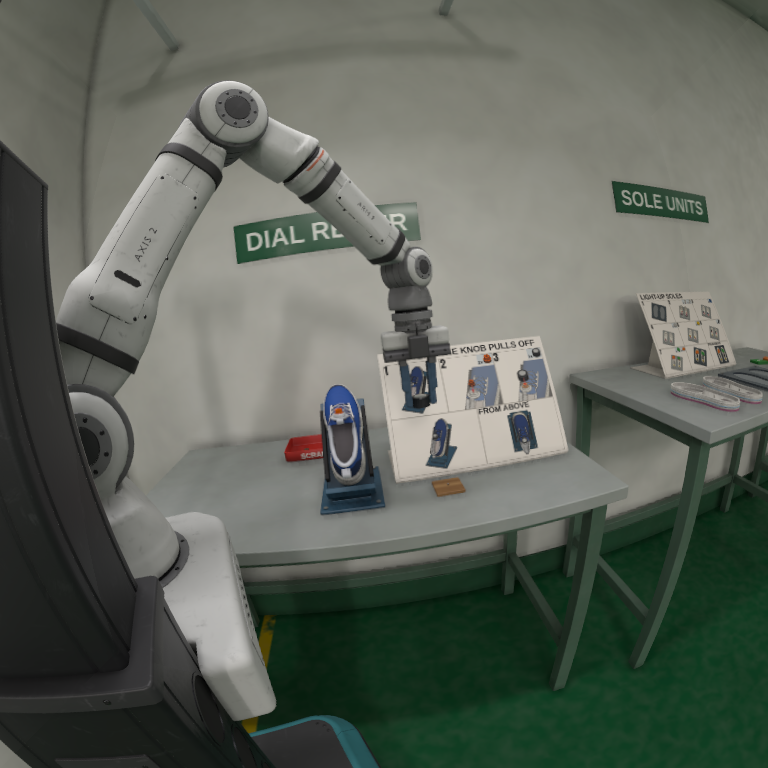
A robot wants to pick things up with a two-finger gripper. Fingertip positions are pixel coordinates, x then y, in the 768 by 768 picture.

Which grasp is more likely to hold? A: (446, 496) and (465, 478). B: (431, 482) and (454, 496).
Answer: B

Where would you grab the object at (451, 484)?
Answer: [[428, 491], [466, 484]]

